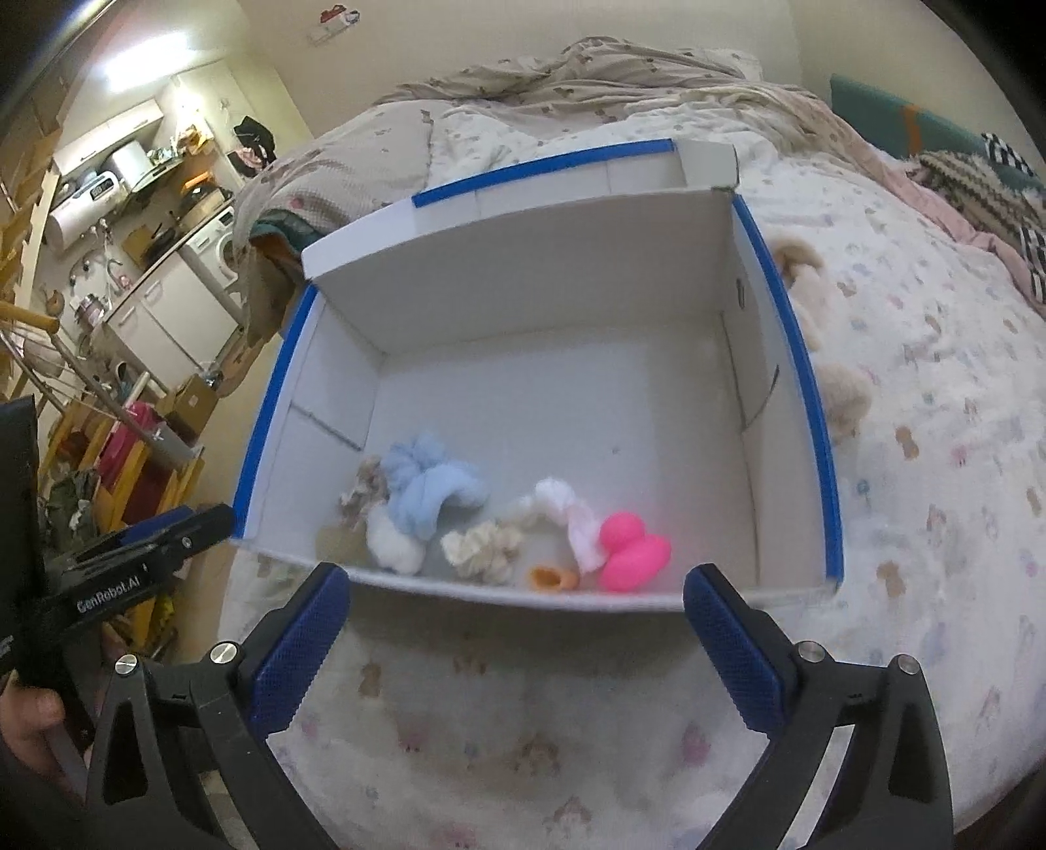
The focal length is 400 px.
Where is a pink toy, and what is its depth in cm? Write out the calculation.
Pixel: (619, 529)
Endpoints: (599, 541), (641, 519)
Span in pixels = √((641 − 599)² + (541 − 519)²) = 47 px
Real span ≈ 2.8 cm
Depth = focal length × real span / span in pixels = 400 × 2.8 / 47 = 23.8 cm
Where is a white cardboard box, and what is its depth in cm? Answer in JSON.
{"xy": [586, 317], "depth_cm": 31.6}
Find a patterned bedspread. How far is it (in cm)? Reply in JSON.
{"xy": [448, 724], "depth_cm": 21.5}
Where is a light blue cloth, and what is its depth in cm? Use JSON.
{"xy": [419, 470], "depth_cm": 28.0}
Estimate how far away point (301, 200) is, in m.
0.46
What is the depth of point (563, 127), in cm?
94.4
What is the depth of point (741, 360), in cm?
25.0
